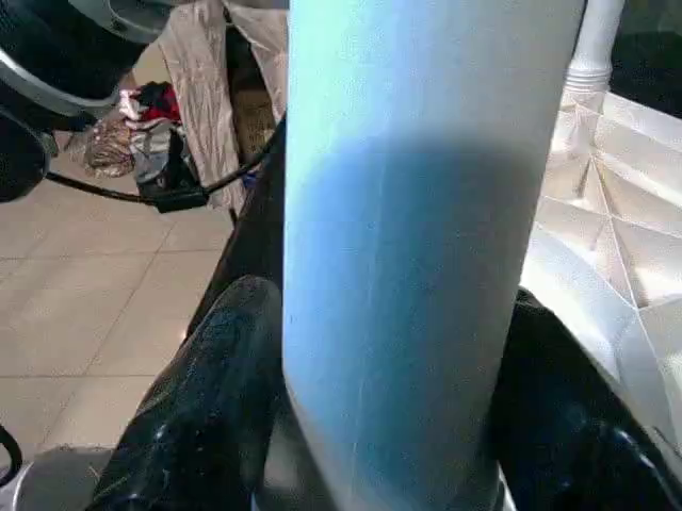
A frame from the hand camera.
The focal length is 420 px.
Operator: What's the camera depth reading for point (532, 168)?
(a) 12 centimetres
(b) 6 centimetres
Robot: b
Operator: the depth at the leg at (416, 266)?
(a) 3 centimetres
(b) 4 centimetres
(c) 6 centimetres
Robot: c
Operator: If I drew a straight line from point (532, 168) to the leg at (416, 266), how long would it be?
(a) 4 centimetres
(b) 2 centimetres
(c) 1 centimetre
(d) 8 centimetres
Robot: b
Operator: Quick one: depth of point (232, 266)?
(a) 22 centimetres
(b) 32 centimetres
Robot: b
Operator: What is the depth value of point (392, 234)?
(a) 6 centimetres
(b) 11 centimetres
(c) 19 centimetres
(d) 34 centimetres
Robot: a
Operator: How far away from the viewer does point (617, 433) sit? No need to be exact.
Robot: 6 centimetres
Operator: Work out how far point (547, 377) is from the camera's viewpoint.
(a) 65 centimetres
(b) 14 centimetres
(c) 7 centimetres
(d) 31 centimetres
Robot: c
